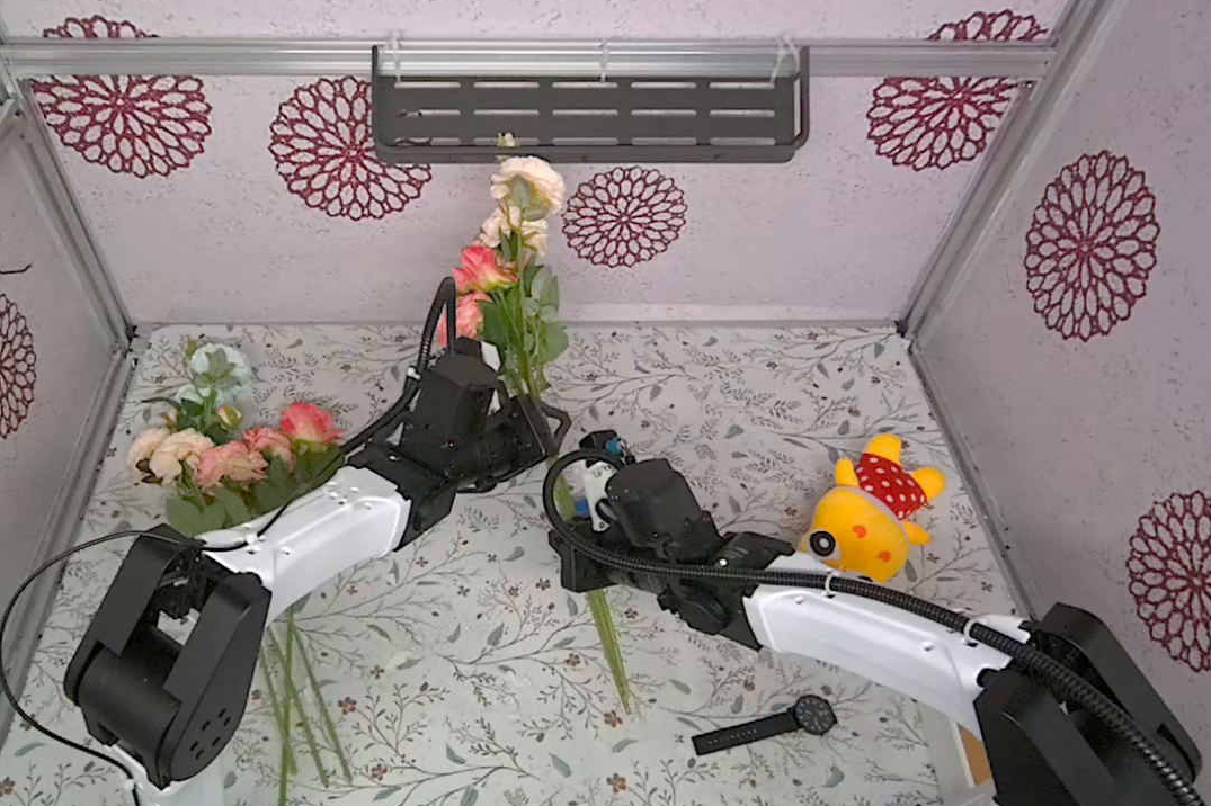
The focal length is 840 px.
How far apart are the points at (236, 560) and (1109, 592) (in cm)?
92.3
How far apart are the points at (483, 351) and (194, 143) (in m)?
0.489
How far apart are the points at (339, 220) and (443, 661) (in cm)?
59.4
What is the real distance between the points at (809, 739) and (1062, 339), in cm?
55.7
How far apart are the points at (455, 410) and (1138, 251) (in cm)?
74.4
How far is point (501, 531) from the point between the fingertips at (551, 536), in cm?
14.9
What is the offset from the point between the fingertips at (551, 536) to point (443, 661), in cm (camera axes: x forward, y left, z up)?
3.4, 11.6, -14.2
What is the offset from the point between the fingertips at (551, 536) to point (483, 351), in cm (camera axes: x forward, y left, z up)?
-2.7, 7.1, 19.3
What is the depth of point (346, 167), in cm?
108.1
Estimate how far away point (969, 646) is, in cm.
48.9
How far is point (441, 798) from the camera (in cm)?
82.4
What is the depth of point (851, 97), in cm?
100.4
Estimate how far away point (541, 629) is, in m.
0.937
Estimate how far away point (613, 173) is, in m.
1.103
